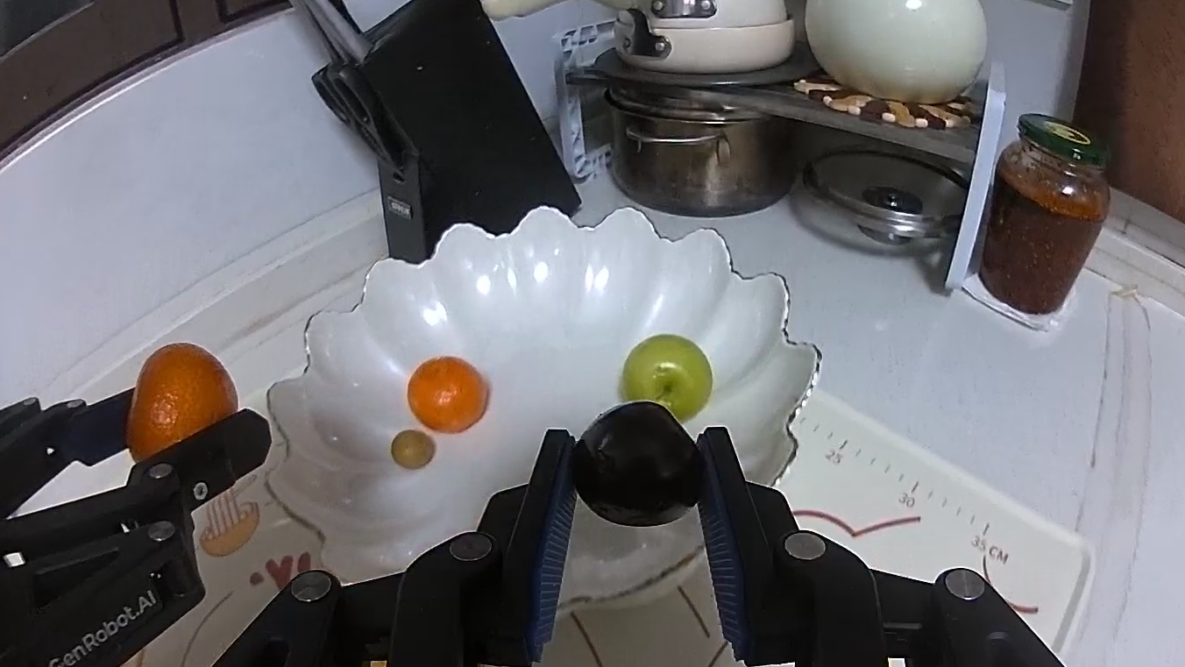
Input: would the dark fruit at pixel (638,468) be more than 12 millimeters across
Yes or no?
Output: yes
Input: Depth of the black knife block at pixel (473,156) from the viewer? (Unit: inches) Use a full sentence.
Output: Along the camera's viewing axis, the black knife block at pixel (473,156) is 15.8 inches out.
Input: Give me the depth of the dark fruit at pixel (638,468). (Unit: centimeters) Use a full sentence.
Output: Along the camera's viewing axis, the dark fruit at pixel (638,468) is 10.8 centimeters out.
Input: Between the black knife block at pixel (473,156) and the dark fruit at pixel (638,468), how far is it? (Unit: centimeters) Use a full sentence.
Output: Taking depth into account, the dark fruit at pixel (638,468) and the black knife block at pixel (473,156) are 35.3 centimeters apart.
